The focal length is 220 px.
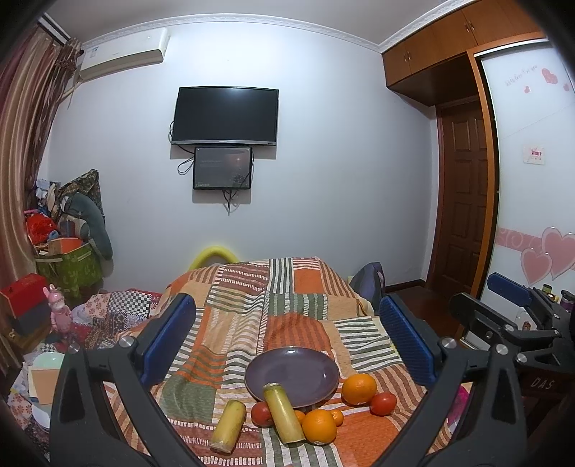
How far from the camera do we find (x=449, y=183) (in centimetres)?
173.6

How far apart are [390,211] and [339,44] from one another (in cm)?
163.5

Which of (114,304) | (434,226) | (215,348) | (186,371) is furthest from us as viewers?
(434,226)

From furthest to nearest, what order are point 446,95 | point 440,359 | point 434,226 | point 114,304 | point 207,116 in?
point 434,226
point 446,95
point 207,116
point 114,304
point 440,359

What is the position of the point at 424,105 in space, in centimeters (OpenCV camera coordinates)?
(147.2, -136.4, 176.2)

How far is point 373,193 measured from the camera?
1757 millimetres

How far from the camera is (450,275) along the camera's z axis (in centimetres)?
174.0

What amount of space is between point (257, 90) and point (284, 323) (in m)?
1.457

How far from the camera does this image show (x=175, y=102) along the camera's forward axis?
1.234 m

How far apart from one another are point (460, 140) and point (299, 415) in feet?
7.766

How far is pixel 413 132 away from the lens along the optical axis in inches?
69.73

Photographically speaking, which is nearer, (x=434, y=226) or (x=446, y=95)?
(x=446, y=95)

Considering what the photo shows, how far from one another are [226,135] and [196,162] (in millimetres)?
262

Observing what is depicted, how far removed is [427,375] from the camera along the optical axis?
0.061 m

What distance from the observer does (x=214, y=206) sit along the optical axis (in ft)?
4.781

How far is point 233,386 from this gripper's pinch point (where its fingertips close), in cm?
36.6

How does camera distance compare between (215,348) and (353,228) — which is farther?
(353,228)

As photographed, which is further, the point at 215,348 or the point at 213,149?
the point at 213,149

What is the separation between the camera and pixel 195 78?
1231 millimetres

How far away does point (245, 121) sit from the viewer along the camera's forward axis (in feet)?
4.396

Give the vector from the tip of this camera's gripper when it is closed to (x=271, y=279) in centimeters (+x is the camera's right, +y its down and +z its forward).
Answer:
(-6.5, 14.9, 70.8)

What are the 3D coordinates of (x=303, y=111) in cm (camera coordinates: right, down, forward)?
(11.3, -90.1, 148.5)

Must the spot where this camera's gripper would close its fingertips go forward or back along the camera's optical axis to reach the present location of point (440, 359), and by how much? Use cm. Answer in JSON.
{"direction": "back", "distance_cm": 7.0}

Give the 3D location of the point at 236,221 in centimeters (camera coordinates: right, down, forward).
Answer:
(-36.4, -7.3, 151.6)

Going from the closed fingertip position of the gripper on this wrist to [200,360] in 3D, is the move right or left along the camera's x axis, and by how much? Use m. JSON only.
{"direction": "left", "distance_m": 0.195}

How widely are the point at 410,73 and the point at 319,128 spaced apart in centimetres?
98.0

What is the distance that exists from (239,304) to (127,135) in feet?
4.810
